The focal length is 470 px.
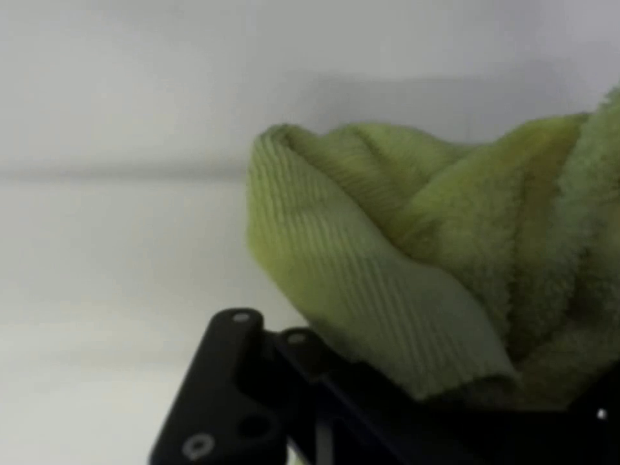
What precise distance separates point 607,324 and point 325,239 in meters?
0.069

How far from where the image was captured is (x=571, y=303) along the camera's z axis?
0.363ft

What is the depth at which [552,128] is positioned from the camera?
0.368 ft

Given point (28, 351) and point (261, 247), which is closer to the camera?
point (261, 247)

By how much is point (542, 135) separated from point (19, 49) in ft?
0.623

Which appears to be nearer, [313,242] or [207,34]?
[313,242]

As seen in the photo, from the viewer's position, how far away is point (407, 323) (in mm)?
98

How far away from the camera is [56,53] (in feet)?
0.625

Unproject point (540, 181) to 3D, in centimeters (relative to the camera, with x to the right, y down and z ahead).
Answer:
(5.7, -1.3, 11.2)

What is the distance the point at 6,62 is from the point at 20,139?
2.9 centimetres

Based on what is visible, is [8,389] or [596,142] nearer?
[596,142]

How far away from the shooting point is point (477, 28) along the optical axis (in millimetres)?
182

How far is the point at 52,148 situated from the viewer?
19.4 cm

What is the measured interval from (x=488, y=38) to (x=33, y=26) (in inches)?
6.88

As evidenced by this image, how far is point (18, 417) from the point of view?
0.205m

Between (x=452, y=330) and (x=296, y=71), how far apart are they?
12.8 centimetres

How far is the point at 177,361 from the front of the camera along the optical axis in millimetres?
201

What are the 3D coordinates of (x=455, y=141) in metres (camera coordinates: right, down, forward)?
(0.059, -0.037, 0.187)

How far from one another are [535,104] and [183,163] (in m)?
0.143

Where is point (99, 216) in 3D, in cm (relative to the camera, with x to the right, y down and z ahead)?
(-8.3, -0.6, 19.6)

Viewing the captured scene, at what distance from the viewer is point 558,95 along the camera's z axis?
7.23 inches
